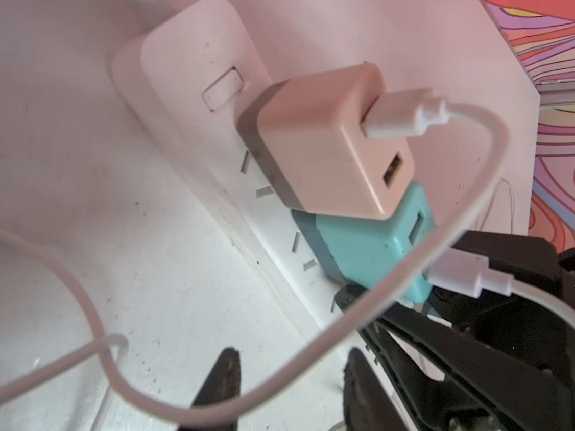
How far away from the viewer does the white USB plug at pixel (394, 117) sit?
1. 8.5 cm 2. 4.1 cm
1
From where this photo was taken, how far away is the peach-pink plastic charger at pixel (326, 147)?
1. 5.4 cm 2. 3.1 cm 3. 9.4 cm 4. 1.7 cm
3
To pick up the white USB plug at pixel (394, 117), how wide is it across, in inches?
0.4 in
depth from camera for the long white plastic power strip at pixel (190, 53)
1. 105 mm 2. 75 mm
1
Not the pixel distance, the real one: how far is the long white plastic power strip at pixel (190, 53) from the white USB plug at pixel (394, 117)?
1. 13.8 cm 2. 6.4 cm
2
